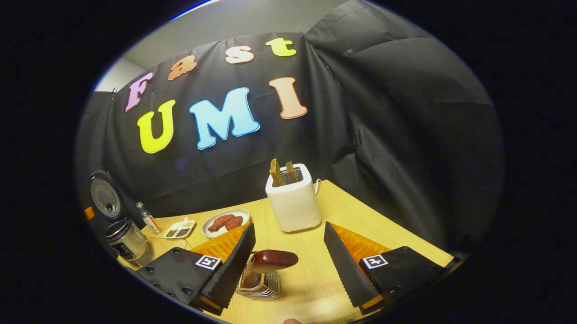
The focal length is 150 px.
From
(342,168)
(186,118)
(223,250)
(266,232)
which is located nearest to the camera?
(223,250)

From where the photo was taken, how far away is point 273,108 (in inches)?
28.02

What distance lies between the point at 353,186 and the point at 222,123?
2.733 feet

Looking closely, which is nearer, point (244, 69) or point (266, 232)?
point (266, 232)

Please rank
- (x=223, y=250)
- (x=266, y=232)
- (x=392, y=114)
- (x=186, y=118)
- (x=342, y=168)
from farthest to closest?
(x=342, y=168), (x=186, y=118), (x=392, y=114), (x=266, y=232), (x=223, y=250)

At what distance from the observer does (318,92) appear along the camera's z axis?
0.740 meters

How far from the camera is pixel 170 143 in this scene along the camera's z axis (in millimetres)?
583

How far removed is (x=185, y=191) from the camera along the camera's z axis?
0.640 metres

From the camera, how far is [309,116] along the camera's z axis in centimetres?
77.0

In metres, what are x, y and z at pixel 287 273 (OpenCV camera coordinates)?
(-0.005, 0.262, 0.223)

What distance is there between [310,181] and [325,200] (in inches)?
9.08

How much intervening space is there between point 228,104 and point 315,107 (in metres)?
0.485

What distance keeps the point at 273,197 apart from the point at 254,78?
0.743 meters

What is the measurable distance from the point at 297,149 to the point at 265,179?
0.821 feet

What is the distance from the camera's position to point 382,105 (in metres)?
0.528

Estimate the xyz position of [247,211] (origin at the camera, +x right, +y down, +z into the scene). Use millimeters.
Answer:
(-169, 208, 525)

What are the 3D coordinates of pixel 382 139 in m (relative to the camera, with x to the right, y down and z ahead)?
(0.461, -0.144, 0.597)

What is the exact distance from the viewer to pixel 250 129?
692 millimetres

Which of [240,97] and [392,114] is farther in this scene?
[240,97]

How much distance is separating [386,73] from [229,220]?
3.296 feet

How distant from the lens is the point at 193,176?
0.645m

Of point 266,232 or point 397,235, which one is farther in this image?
point 266,232

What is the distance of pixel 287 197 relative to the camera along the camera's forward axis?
344 mm
